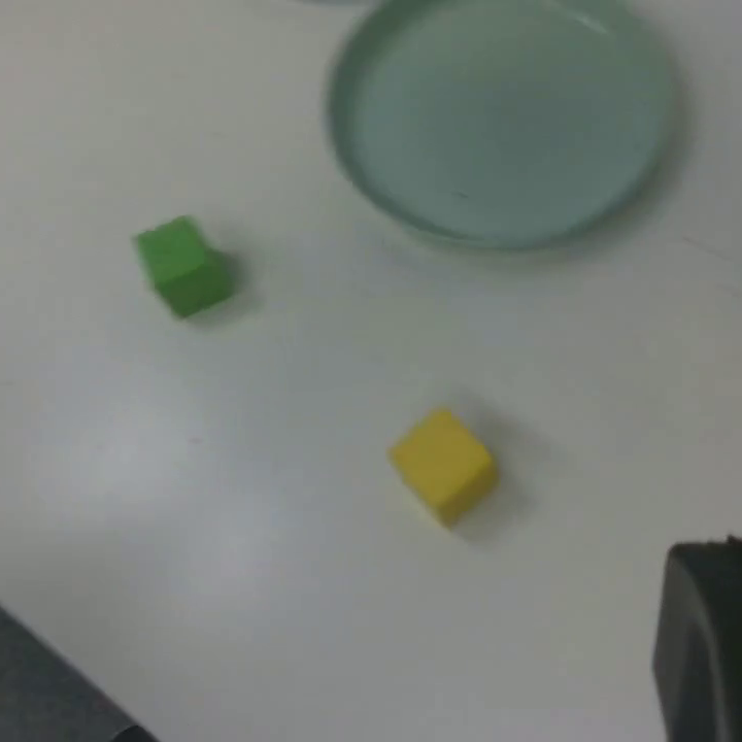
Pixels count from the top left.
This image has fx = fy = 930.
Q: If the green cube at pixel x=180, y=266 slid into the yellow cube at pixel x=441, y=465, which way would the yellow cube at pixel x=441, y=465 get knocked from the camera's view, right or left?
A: right
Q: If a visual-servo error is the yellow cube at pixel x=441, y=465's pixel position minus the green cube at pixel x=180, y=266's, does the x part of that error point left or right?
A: right
